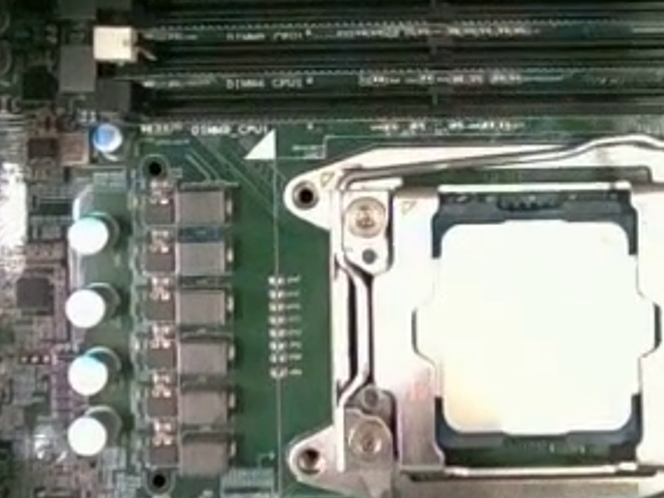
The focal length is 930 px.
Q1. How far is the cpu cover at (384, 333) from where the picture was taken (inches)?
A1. Close to 7.6in.

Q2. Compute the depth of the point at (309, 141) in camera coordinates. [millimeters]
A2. About 197mm from the camera.

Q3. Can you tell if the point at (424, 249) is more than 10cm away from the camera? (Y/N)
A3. Y.

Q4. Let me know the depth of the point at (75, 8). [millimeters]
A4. Estimated at 193mm.

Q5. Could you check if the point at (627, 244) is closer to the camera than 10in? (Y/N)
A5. Y.

